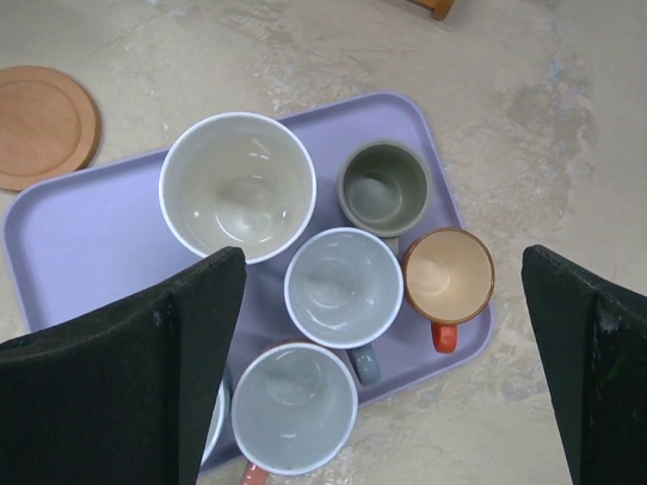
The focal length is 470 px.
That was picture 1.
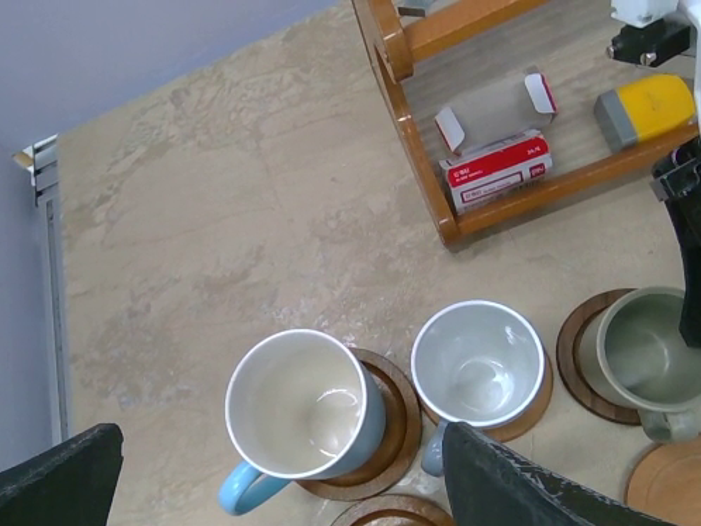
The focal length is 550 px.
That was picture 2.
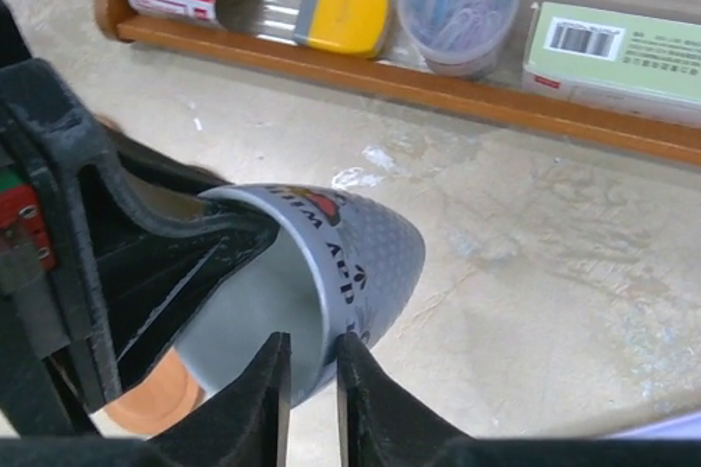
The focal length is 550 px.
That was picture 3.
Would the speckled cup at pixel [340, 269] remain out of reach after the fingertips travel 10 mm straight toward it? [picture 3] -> Yep
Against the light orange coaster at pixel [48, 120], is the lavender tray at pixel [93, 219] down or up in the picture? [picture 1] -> down
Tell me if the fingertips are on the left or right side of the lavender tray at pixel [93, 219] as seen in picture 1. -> right
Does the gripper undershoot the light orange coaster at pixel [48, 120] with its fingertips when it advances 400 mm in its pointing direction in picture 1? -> Nope
